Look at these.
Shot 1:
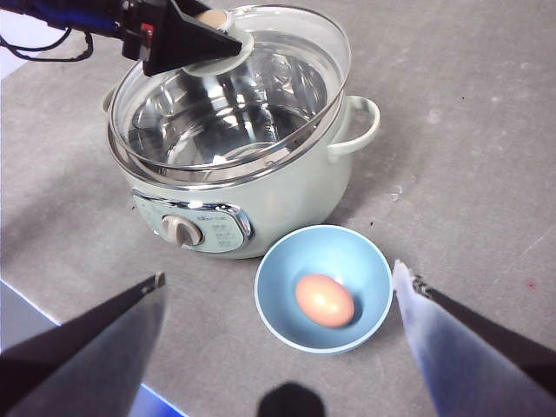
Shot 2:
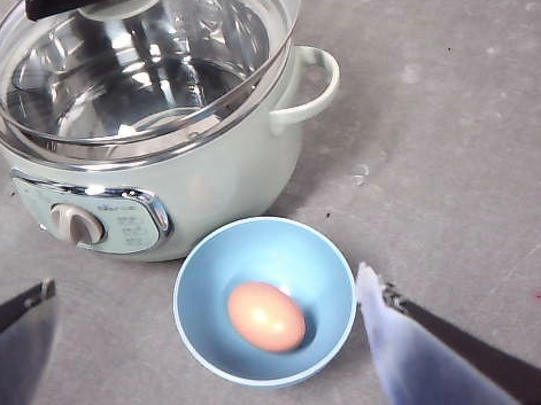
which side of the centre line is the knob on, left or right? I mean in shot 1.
left
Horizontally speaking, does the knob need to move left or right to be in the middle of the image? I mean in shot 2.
right
